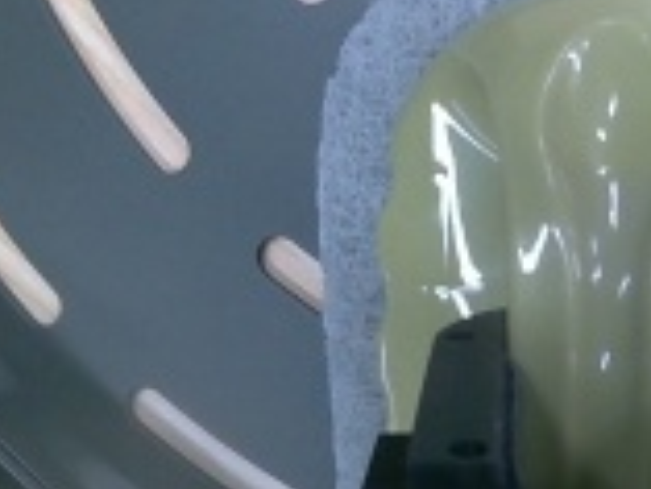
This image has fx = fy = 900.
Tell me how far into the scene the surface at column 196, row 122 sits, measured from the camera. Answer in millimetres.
177

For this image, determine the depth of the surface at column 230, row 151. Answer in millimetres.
175

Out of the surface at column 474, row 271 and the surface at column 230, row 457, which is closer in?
surface at column 474, row 271

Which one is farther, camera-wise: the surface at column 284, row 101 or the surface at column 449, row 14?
surface at column 284, row 101

